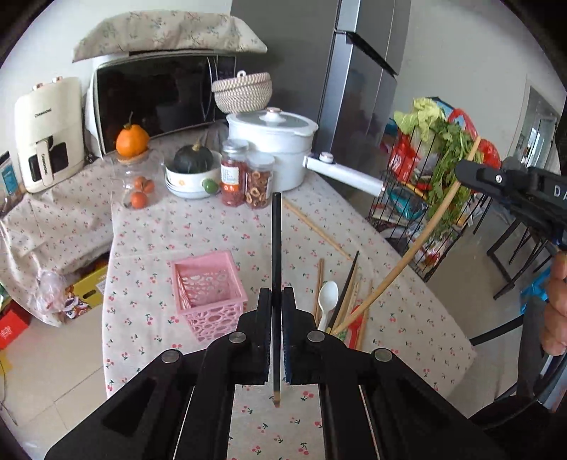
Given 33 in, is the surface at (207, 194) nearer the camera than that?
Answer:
Yes.
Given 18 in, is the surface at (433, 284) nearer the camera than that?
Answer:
No.
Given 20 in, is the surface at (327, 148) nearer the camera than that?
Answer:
No.
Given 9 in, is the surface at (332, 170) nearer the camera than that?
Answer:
No.
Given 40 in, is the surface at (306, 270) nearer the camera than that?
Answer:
Yes.
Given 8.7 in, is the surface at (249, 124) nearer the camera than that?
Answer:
No.
